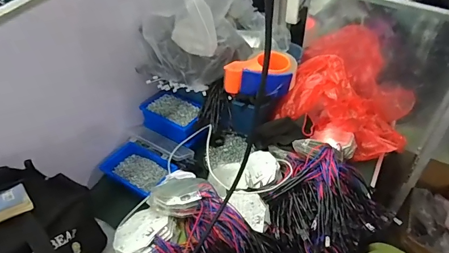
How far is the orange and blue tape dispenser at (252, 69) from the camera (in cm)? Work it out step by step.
Endpoints: (223, 71), (295, 74)
Real size ≈ 16.4 cm
Size in pixels = √((295 - 223)² + (74 - 71)²) = 72 px
Focal length ≈ 350 px
Distance = focal length · real size / size in pixels = 350 · 16.4 / 72 = 79.7 cm
